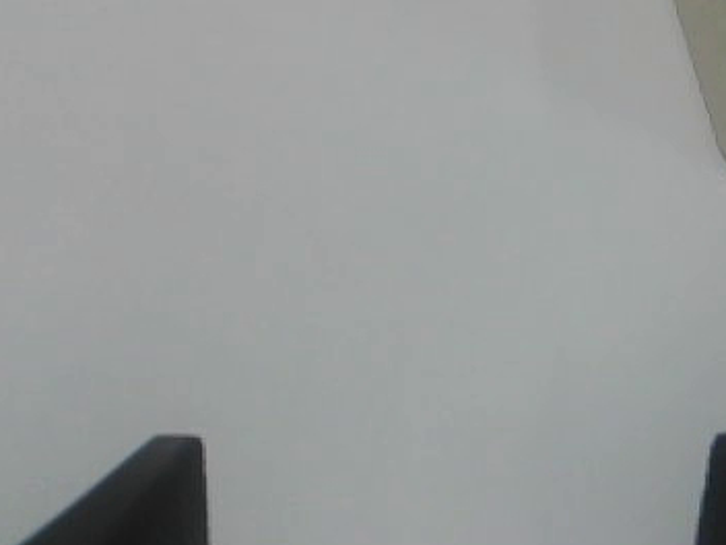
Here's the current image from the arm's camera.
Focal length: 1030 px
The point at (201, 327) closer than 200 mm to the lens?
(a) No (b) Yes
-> (a) No
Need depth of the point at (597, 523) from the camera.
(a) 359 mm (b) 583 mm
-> (a) 359 mm
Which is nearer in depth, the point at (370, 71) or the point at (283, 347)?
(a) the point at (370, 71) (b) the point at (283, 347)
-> (b) the point at (283, 347)
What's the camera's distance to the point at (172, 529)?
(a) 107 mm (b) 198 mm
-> (a) 107 mm
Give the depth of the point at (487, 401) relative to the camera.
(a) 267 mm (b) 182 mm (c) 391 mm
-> (c) 391 mm
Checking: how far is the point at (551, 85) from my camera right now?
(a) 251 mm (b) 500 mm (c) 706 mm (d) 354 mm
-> (b) 500 mm
